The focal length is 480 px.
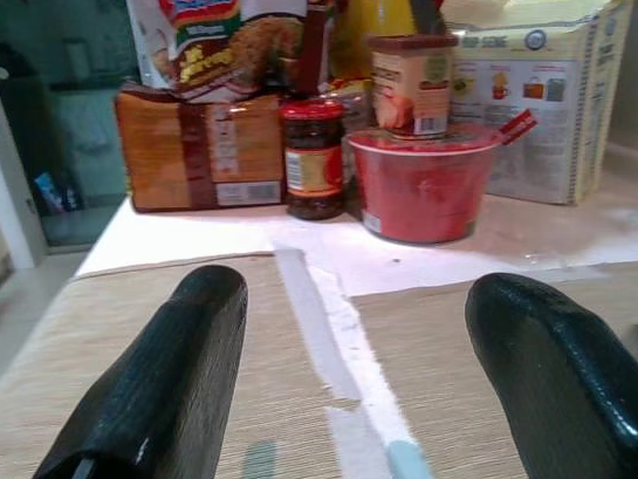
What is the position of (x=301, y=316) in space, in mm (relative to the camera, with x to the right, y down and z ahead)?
(-12, 52, 318)

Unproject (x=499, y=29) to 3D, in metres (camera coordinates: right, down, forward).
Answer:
(0.170, -0.197, 0.439)

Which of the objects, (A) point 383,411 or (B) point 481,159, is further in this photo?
(B) point 481,159

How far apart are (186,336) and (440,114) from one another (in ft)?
1.230

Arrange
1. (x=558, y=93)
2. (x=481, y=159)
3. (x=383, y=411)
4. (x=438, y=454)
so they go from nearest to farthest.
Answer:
(x=438, y=454) < (x=383, y=411) < (x=481, y=159) < (x=558, y=93)

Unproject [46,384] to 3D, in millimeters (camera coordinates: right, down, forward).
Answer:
(-151, 81, 260)

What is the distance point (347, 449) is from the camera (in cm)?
21.4

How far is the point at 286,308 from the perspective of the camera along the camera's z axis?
32.8cm

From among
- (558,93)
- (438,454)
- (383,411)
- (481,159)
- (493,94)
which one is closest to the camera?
(438,454)

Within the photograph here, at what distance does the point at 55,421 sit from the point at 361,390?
156 millimetres

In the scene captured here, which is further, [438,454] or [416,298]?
[416,298]

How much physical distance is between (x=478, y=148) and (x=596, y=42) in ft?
0.488

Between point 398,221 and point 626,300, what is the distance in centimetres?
17.8

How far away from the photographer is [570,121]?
0.432 m

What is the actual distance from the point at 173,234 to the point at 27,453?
0.266 meters

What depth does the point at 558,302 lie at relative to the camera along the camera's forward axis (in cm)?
8.0

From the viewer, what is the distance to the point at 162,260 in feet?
1.328

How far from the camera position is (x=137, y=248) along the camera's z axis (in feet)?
1.416

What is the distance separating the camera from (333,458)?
20.9 centimetres

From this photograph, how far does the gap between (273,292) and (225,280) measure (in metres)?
0.256

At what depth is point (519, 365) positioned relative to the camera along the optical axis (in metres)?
0.083

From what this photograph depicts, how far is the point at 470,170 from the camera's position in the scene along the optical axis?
0.381 m

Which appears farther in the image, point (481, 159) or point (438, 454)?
point (481, 159)
